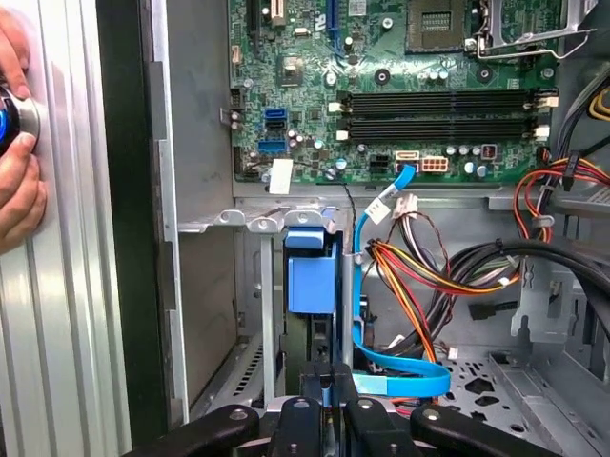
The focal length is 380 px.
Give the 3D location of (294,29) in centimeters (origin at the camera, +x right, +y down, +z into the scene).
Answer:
(-0.9, -16.0, 29.4)

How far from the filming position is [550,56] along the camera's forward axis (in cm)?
27.2

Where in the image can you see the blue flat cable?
(410,387)

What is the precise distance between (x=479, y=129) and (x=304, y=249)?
19.2 centimetres

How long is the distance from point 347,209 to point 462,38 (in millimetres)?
155

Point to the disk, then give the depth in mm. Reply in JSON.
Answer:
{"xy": [310, 276], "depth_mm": 175}

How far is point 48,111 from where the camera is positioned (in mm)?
346

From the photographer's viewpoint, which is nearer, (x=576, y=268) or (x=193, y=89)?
(x=576, y=268)

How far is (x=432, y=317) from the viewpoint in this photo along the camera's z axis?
26.0cm

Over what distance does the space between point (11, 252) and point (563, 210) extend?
1.591 ft

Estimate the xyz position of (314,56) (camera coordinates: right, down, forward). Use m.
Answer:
(0.007, -0.139, 0.295)

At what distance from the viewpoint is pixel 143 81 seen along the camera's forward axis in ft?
0.514

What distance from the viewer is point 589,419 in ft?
0.775

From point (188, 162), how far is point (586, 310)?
0.327 m

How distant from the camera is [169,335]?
177 millimetres

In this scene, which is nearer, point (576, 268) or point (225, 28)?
point (576, 268)

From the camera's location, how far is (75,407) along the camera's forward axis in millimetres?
389

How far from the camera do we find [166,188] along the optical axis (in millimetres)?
167

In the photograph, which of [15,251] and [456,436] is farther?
[15,251]
